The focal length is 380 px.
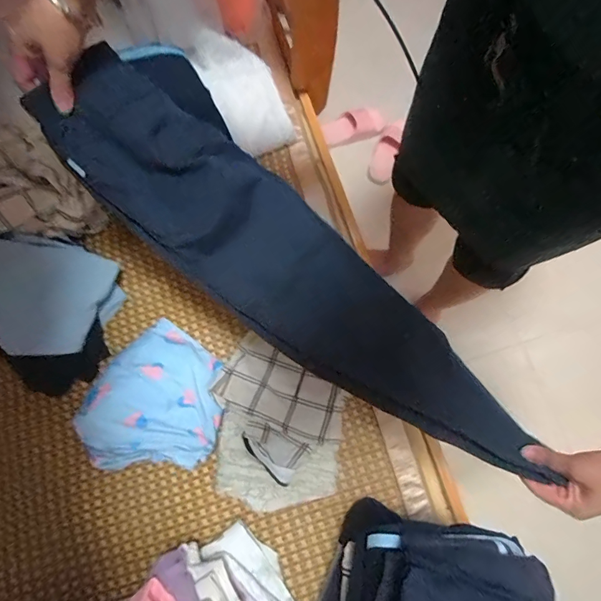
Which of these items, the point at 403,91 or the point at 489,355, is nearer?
the point at 489,355

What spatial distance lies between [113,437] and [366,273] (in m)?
0.467

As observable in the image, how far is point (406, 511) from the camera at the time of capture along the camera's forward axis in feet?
2.005

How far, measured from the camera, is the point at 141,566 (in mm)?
594

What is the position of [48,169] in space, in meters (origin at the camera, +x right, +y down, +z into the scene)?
(-0.439, -0.229, 0.660)

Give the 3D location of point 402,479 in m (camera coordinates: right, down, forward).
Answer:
(0.169, 0.297, 0.625)

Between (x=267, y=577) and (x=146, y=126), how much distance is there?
2.131ft

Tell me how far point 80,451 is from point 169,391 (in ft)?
0.638

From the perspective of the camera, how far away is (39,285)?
65.7 cm

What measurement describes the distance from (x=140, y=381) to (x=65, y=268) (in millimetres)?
259

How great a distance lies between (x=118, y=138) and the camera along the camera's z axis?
448mm

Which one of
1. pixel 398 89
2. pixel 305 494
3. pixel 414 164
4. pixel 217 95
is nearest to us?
pixel 305 494

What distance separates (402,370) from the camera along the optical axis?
0.476 metres

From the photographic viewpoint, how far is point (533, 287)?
1.064 m

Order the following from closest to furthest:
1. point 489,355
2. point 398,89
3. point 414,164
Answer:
point 414,164, point 489,355, point 398,89

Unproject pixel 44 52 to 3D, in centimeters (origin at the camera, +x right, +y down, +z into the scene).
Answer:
(-26.2, -25.4, 38.6)

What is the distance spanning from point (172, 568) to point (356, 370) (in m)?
0.355

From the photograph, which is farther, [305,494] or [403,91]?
[403,91]

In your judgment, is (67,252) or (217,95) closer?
(67,252)

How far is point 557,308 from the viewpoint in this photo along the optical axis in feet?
3.391

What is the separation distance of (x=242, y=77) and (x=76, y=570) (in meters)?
0.957

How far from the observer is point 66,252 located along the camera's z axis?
676mm

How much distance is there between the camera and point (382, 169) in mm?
1210
